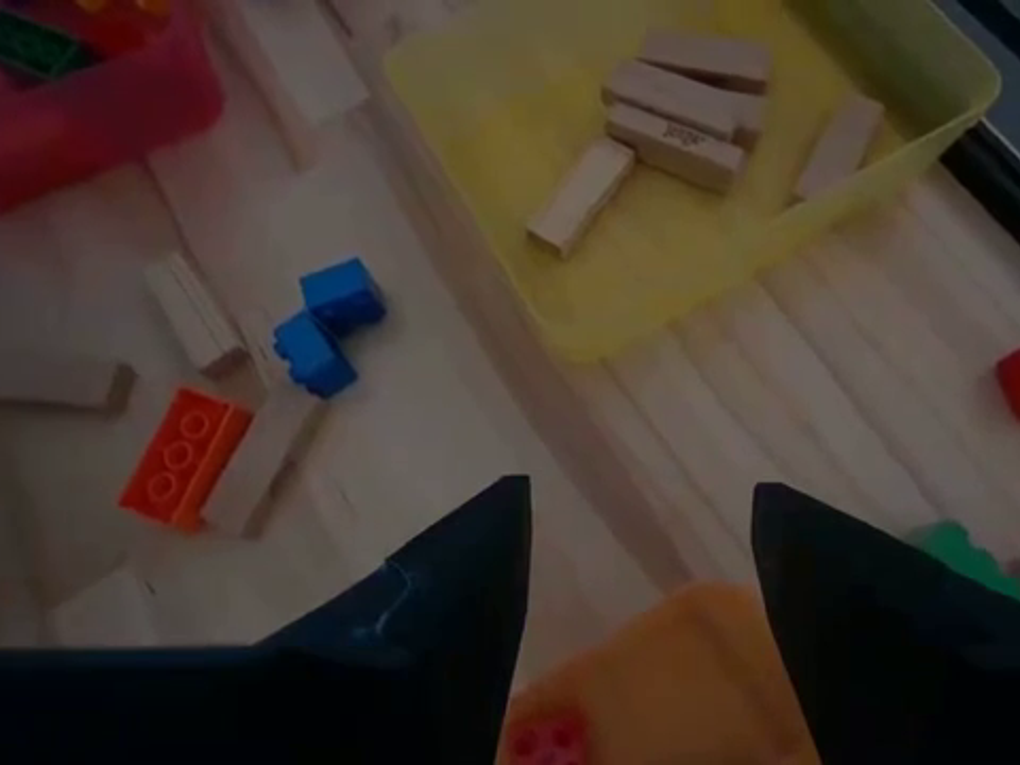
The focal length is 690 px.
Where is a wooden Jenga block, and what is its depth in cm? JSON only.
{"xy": [727, 62], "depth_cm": 39.6}
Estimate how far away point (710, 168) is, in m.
0.37
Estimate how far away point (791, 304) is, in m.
0.37
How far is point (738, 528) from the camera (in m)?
0.33
